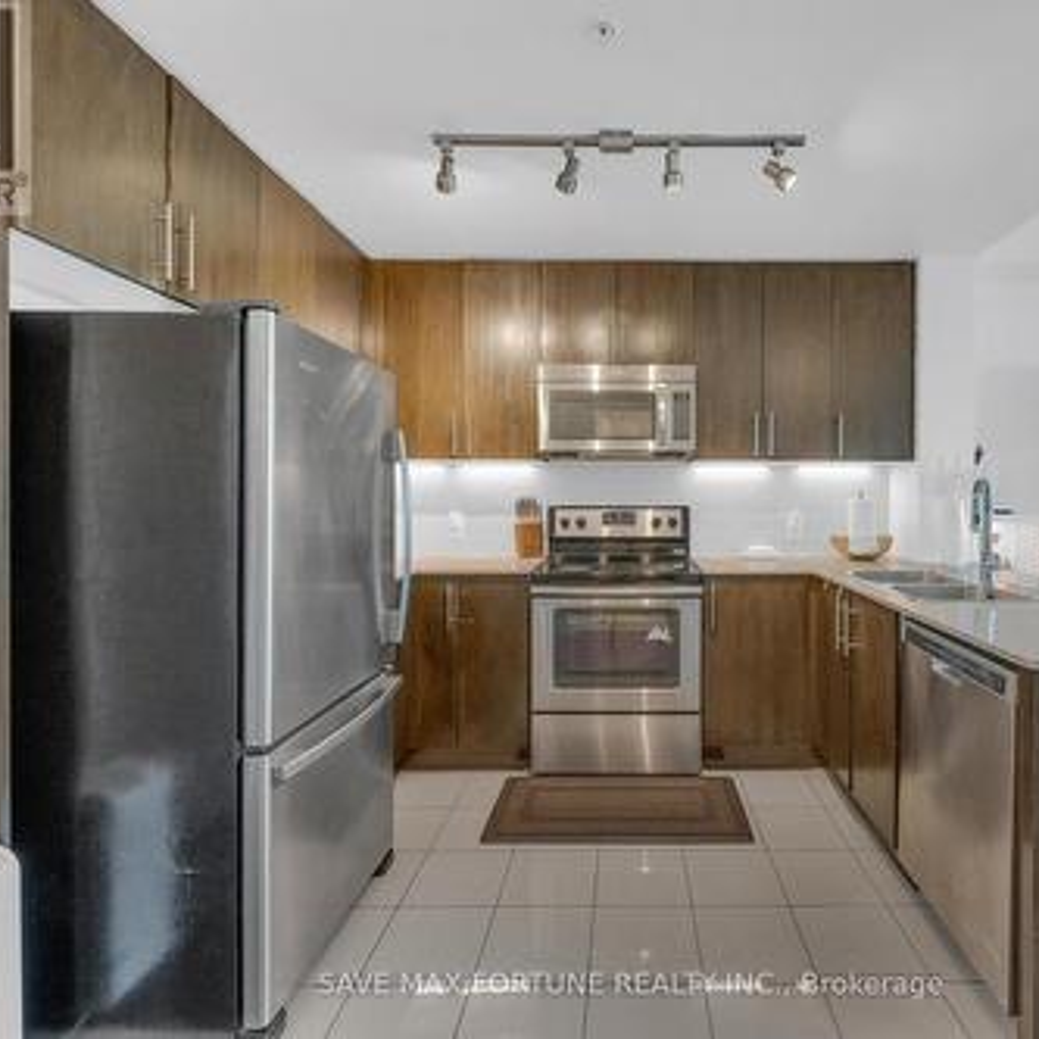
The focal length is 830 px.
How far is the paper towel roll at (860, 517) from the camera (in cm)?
422.3
